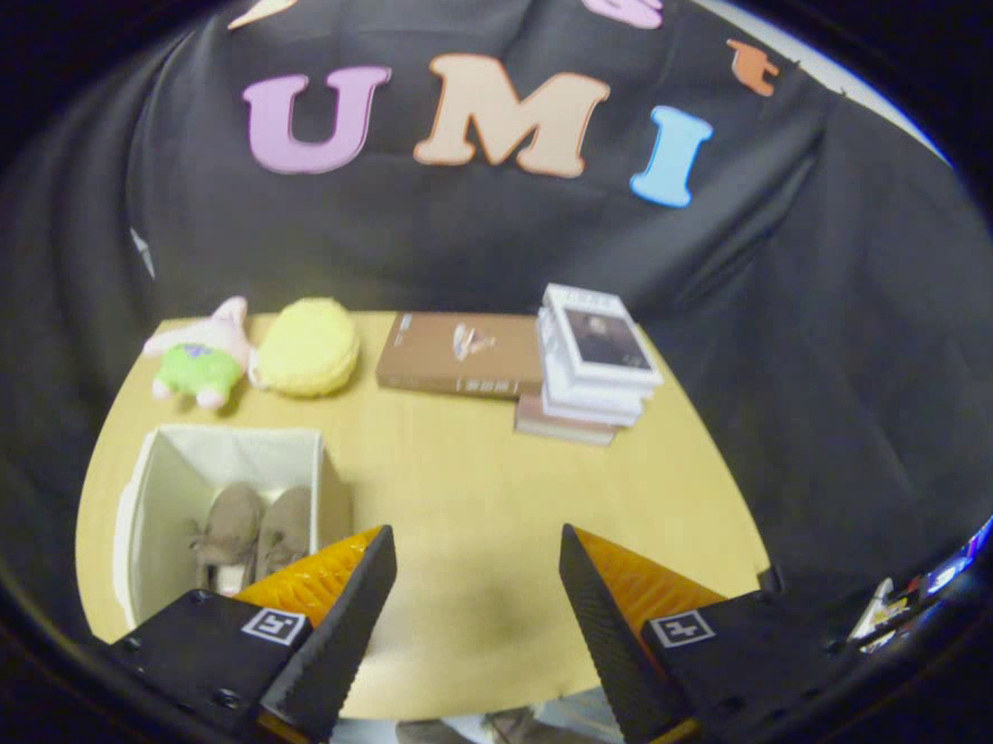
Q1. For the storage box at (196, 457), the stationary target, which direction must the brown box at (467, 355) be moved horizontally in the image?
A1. left

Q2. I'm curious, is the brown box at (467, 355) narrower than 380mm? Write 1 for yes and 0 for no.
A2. 1

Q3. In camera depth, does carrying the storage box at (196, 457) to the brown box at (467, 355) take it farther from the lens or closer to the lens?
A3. farther

